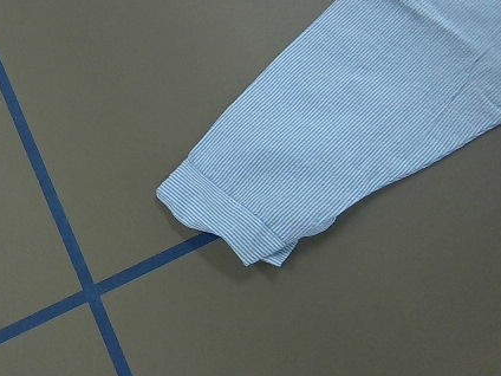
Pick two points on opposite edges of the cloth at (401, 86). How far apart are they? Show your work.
True size ≈ 16.5 cm
Endpoints: (330, 7), (457, 148)
Size in pixels = √((457 − 330)² + (148 − 7)²) = 190 px
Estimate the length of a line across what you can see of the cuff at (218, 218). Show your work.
True size ≈ 11.1 cm
Endpoints: (168, 178), (276, 265)
Size in pixels = √((276 − 168)² + (265 − 178)²) = 139 px
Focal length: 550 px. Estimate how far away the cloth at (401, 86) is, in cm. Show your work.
Depth = focal length × true size ÷ size in pixels = 550 × 16.5 ÷ 190 = 47.8 cm
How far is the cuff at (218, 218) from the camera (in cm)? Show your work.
Depth = focal length × true size ÷ size in pixels = 550 × 11.1 ÷ 139 = 43.9 cm
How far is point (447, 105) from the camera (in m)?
0.466
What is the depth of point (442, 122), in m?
0.462
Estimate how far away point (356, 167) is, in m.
0.451
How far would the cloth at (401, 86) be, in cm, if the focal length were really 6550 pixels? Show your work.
Depth = focal length × true size ÷ size in pixels = 6550 × 16.5 ÷ 190 = 568.8 cm
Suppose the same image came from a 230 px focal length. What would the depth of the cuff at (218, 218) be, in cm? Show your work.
Depth = focal length × true size ÷ size in pixels = 230 × 11.1 ÷ 139 = 18.4 cm
